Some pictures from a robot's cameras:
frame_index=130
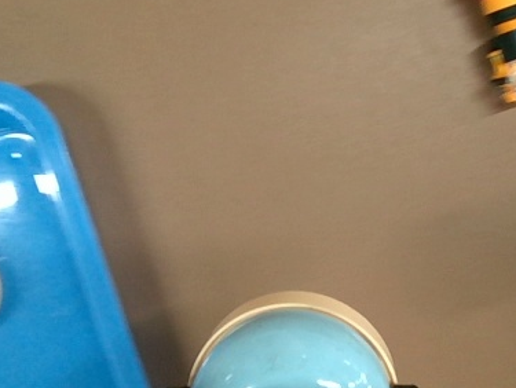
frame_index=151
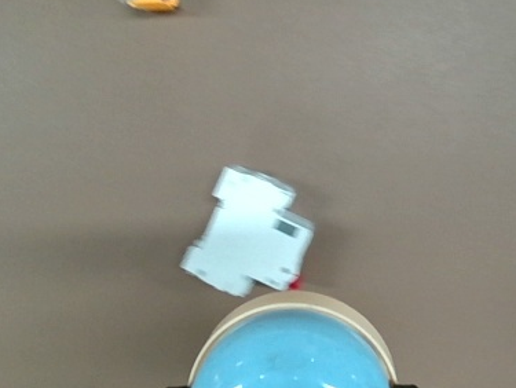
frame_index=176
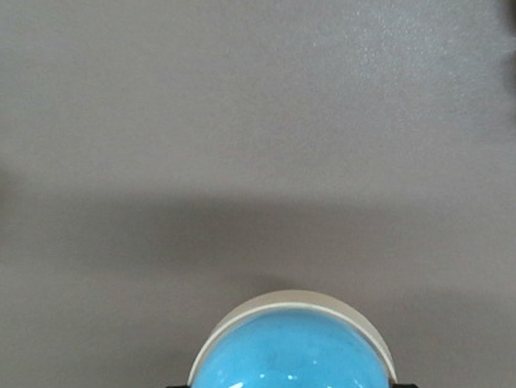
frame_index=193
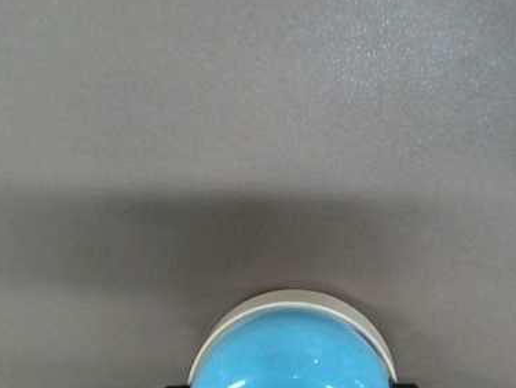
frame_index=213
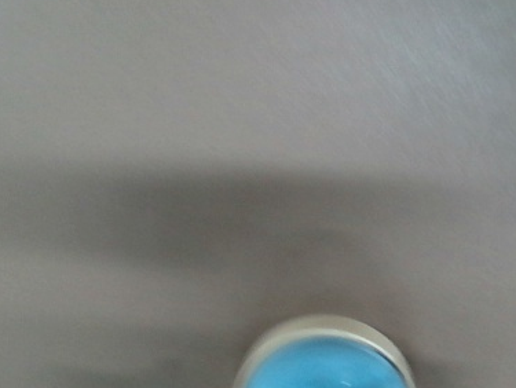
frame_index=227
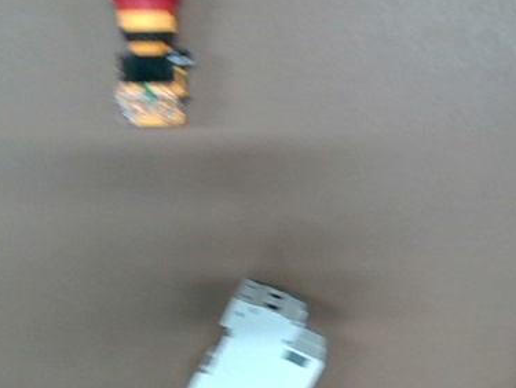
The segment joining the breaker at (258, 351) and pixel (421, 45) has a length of 209 mm.
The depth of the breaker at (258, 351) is 326 mm.
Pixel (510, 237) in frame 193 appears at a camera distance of 158 mm.
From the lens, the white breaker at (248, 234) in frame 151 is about 343 mm away.
